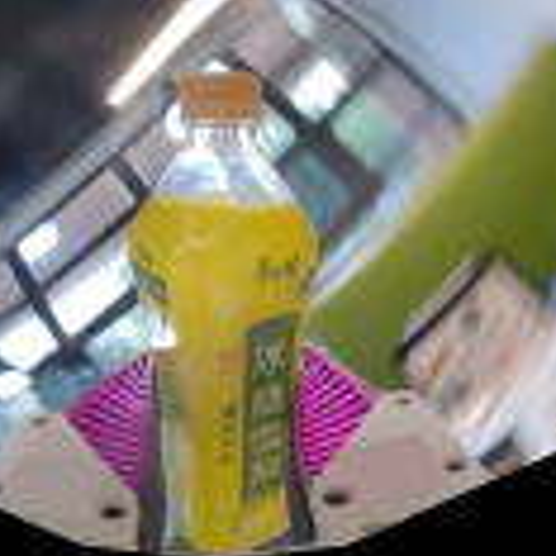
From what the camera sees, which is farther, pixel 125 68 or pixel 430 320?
pixel 125 68

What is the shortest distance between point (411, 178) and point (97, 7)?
99.01 inches

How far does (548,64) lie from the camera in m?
1.020

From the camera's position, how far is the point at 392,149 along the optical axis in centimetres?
306.1

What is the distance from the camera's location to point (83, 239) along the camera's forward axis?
3.258m

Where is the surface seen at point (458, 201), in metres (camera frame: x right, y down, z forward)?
(0.560, -0.203, 1.176)

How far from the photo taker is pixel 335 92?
3119mm

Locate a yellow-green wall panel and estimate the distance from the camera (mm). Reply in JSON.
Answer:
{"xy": [515, 201], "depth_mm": 1114}

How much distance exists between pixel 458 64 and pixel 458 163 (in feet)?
6.119

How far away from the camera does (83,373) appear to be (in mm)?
3235

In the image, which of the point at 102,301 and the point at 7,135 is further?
the point at 102,301

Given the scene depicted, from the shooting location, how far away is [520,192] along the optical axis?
1.106 m

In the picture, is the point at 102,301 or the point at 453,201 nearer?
the point at 453,201

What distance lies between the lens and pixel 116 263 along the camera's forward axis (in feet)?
10.701

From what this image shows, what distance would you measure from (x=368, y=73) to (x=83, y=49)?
87.90 inches

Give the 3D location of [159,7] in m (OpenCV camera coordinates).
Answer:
(-0.721, -1.686, 2.130)

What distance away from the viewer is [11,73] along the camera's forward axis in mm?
1831

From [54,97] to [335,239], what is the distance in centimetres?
226.5
